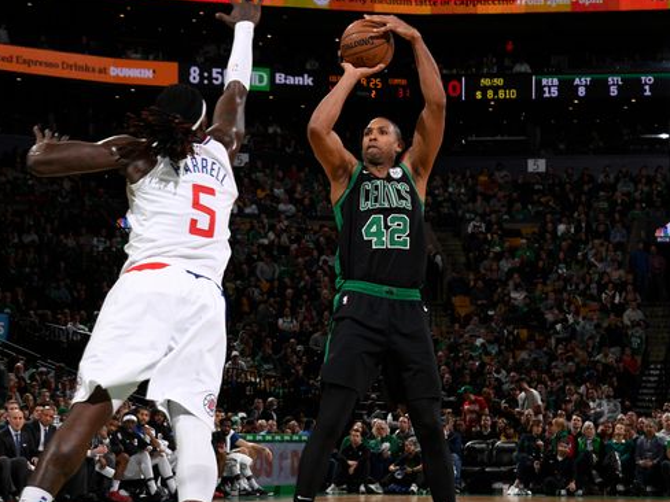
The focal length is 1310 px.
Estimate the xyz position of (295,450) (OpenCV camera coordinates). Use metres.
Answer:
(-0.65, 3.34, 21.90)

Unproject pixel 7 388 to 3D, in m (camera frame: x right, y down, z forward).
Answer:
(-5.13, 2.16, 20.53)

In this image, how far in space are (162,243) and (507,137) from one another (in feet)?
120

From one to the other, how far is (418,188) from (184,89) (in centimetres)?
181

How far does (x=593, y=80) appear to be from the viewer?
37764mm

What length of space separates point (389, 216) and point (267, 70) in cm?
3110

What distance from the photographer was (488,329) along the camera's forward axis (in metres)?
31.2

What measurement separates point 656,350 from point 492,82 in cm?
1020

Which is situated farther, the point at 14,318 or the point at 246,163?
the point at 246,163

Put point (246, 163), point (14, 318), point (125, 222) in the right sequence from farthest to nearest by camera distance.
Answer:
point (246, 163) → point (125, 222) → point (14, 318)

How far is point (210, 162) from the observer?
230 inches

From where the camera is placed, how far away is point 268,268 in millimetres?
32297

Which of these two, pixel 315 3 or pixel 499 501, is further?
pixel 315 3

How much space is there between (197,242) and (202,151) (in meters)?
0.46

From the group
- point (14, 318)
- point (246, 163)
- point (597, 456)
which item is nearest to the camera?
point (597, 456)

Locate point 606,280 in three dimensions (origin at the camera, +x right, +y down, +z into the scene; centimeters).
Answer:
(666, 72, 3205)

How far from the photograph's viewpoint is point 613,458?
2113 centimetres

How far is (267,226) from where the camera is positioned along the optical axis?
34.7 metres

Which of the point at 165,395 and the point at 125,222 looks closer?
the point at 165,395

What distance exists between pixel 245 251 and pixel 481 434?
38.7ft

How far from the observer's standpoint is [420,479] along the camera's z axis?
21.7m

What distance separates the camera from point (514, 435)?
22.9 m

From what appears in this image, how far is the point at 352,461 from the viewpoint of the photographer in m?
22.1
